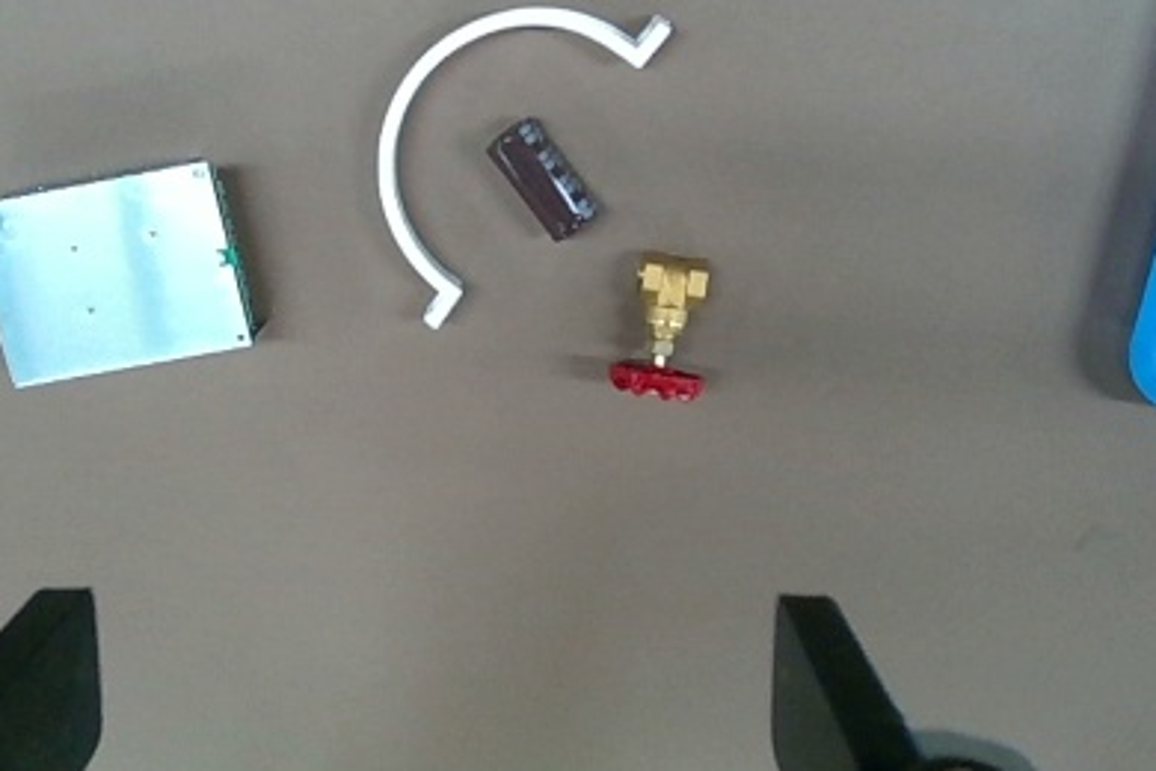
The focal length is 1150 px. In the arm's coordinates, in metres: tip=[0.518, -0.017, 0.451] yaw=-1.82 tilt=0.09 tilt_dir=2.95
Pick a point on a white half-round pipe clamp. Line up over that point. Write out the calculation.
White half-round pipe clamp: at (561, 19)
Spot straight below the gripper: (484, 187)
Offset right in the image ≈ 0.042 m
Offset up in the image ≈ 0.088 m
Image right, in the arm's axes = (cos(yaw), sin(yaw)) = (cos(-1.82), sin(-1.82)) = (-0.247, -0.969)
Image up, in the arm's axes = (-sin(yaw), cos(yaw)) = (0.969, -0.247)
Move = offset right * image right + offset up * image up = 0.042 * (-0.247, -0.969) + 0.088 * (0.969, -0.247) = (0.075, -0.062) m
New position = tip + move = (0.518, -0.017) + (0.075, -0.062) = (0.593, -0.079) m
Length of the move = sqrt(0.075^2 + (-0.062)^2) = 0.097 m
Lined up before moving (within 0.02 m)? 0.097 >= 0.02, so no
